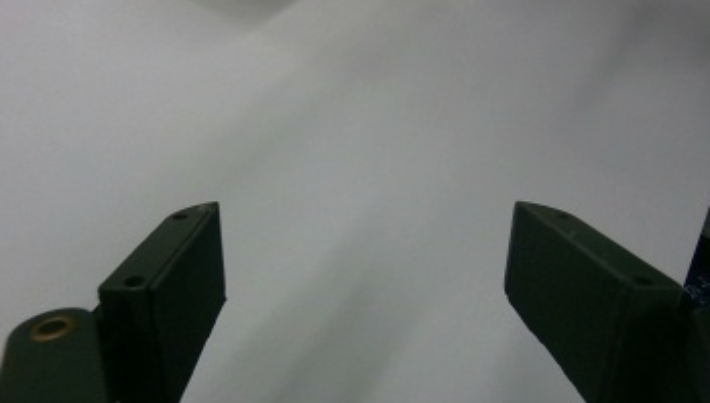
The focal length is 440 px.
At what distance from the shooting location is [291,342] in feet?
0.51

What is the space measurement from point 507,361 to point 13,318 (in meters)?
0.18

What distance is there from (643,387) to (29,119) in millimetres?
242

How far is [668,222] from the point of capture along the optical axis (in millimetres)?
213

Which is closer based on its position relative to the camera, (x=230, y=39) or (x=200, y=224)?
(x=200, y=224)

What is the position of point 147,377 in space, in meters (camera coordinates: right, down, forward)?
(-0.033, 0.028, 0.068)

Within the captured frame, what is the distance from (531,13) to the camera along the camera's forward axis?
0.30 metres

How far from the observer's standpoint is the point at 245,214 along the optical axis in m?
0.18

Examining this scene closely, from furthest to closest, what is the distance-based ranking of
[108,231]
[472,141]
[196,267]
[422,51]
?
1. [422,51]
2. [472,141]
3. [108,231]
4. [196,267]

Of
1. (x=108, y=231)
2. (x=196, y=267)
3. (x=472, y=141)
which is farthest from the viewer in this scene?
(x=472, y=141)

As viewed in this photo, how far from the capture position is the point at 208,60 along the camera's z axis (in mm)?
233

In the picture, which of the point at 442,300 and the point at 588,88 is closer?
the point at 442,300

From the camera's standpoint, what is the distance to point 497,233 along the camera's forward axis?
0.641 feet

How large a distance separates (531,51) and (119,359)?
0.28 metres

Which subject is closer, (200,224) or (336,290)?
(200,224)

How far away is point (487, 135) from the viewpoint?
0.23m

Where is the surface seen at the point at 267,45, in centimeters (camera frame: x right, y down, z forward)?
(-5.0, -8.8, 24.5)

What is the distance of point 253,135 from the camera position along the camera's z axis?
0.21 meters

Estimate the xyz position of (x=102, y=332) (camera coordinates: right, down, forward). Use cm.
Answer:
(-3.9, 2.0, 6.5)

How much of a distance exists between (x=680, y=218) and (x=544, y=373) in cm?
11.3

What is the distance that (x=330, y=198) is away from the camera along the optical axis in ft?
0.63

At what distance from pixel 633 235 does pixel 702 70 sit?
15.6 cm

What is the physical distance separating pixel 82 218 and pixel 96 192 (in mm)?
14
